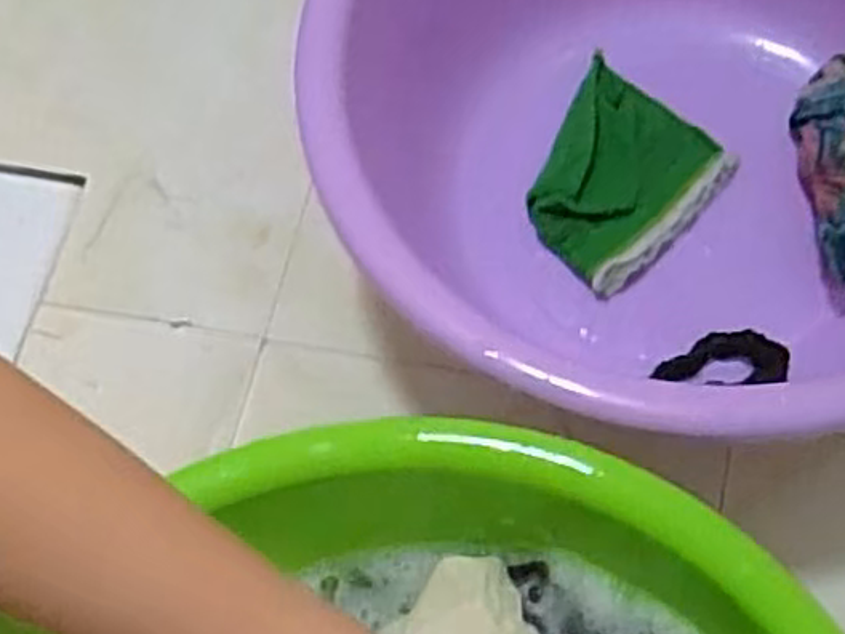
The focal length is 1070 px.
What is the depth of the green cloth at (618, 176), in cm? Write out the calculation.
Edges: (668, 108), (555, 257)
Real size ≈ 12.1 cm
Size in pixels = √((668 - 555)² + (257 - 108)²) = 187 px
Depth = focal length × real size / size in pixels = 1070 × 12.1 / 187 = 69.2 cm
